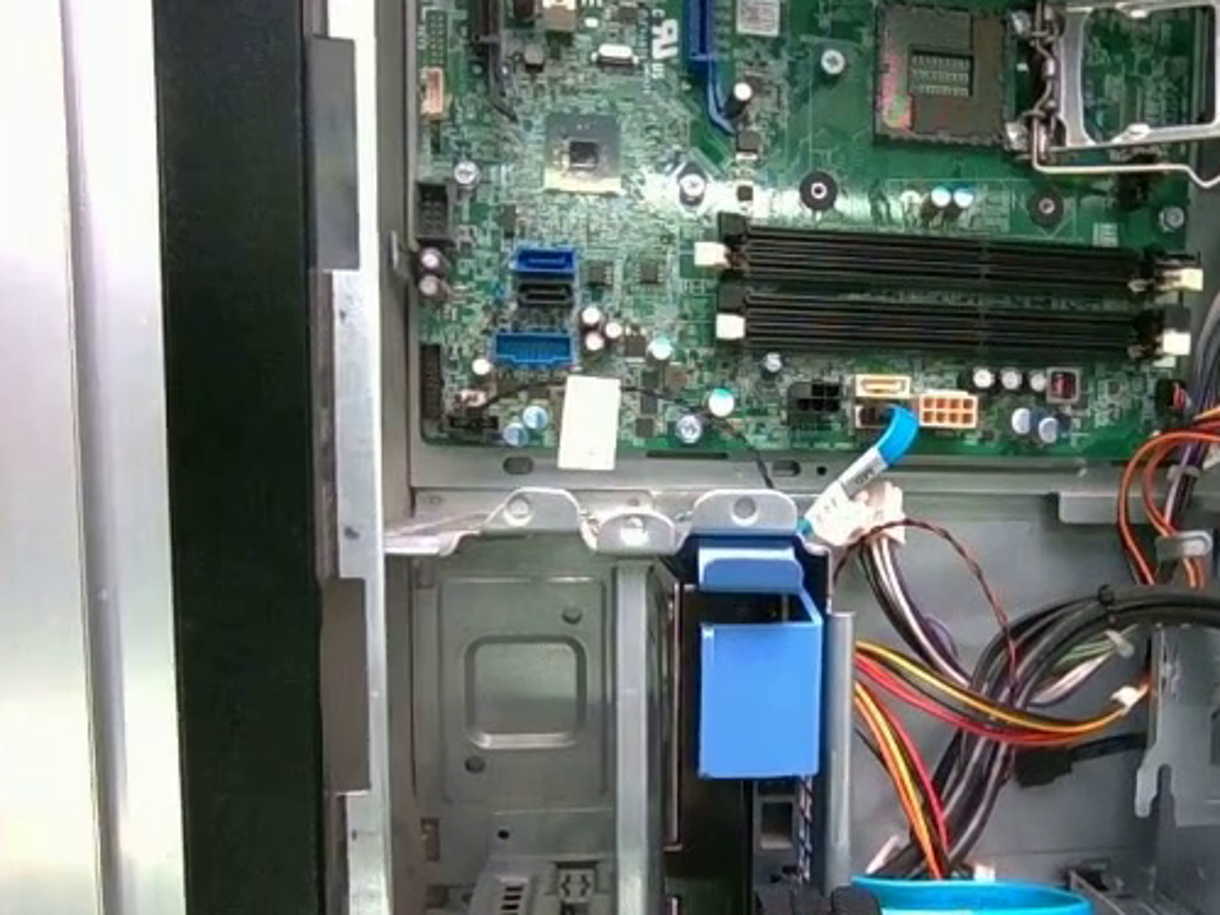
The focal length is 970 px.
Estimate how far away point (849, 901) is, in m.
0.149
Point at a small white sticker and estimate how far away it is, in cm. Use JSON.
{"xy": [587, 422], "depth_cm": 23.4}
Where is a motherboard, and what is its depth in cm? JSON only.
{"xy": [803, 179], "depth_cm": 29.5}
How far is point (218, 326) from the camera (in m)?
0.130
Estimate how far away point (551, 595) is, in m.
0.308
